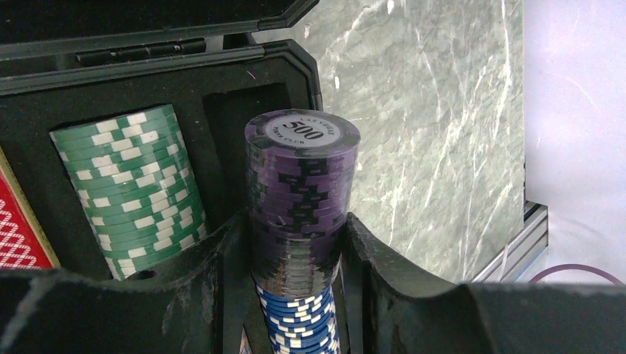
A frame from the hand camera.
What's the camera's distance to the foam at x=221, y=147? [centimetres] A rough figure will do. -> Around 14 centimetres.
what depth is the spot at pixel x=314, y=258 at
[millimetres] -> Around 116 millimetres.
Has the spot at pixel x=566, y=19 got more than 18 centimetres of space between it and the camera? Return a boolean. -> True
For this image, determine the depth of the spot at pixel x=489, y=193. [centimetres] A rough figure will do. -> Around 37 centimetres.
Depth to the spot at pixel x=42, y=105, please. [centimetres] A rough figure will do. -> Around 10 centimetres.
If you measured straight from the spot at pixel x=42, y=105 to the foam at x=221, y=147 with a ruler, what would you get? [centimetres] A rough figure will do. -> Around 6 centimetres.
